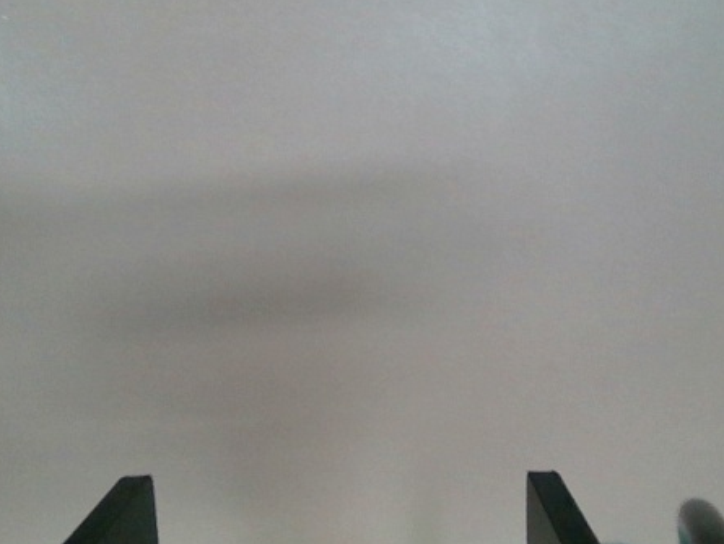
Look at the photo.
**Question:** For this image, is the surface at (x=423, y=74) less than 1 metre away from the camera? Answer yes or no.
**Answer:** yes

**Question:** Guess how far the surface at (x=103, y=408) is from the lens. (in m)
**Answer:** ~0.677 metres

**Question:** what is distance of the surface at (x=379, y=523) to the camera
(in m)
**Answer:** ~0.694 metres

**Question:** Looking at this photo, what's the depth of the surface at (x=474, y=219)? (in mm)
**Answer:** ~598 millimetres

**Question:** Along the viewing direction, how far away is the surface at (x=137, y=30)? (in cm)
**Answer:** ~57.3 centimetres

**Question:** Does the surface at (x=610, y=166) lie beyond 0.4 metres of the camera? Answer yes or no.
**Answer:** yes

